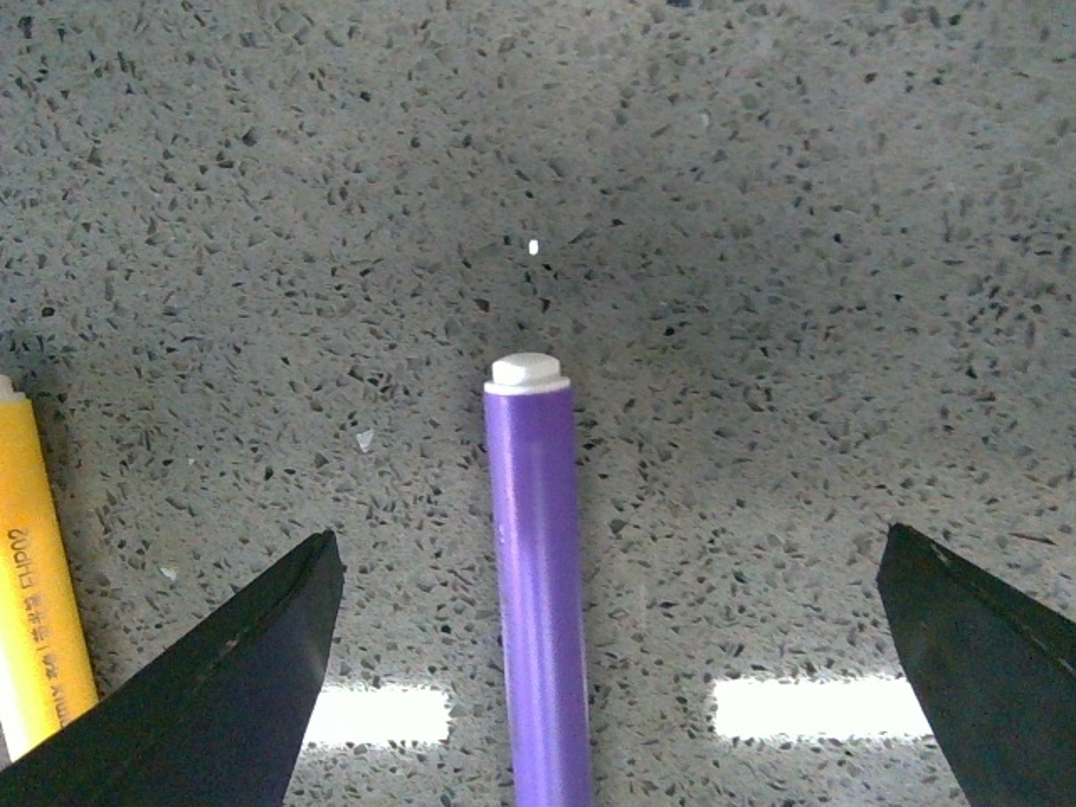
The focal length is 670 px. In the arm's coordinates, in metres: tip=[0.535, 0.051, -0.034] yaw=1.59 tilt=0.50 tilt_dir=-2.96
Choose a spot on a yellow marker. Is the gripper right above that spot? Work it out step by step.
Yellow marker: pixel (37, 580)
Spot straight below the gripper: (594, 518)
Gap right in the image ≈ -0.108 m
Gap up in the image ≈ -0.015 m
Image right, in the arm's axes = (cos(yaw), sin(yaw)) = (cos(1.59), sin(1.59)) = (-0.019, 1.000)
Image up, in the arm's axes = (-sin(yaw), cos(yaw)) = (-1.000, -0.019)
Move = gap right × image right + gap up × image up = -0.108 × (-0.019, 1.000) + (-0.015) × (-1.000, -0.019) = (0.017, -0.108) m
Goal = tip + move = (0.535, 0.051) + (0.017, -0.108) = (0.552, -0.057) m
Distance to move = √(0.017² + (-0.108)²) = 0.109 m
Lined up (within 0.02 m)? 0.109 ≥ 0.02, so no
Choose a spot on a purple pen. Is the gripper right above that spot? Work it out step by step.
Purple pen: pixel (538, 574)
Spot straight below the gripper: (594, 518)
Gap right in the image ≈ -0.010 m
Gap up in the image ≈ -0.009 m
Image right, in the arm's axes = (cos(yaw), sin(yaw)) = (cos(1.59), sin(1.59)) = (-0.019, 1.000)
Image up, in the arm's axes = (-sin(yaw), cos(yaw)) = (-1.000, -0.019)
Move = gap right × image right + gap up × image up = -0.010 × (-0.019, 1.000) + (-0.009) × (-1.000, -0.019) = (0.009, -0.010) m
Goal = tip + move = (0.535, 0.051) + (0.009, -0.010) = (0.544, 0.041) m
Distance to move = √(0.009² + (-0.010)²) = 0.013 m
Lined up (within 0.02 m)? 0.013 < 0.02, so yes
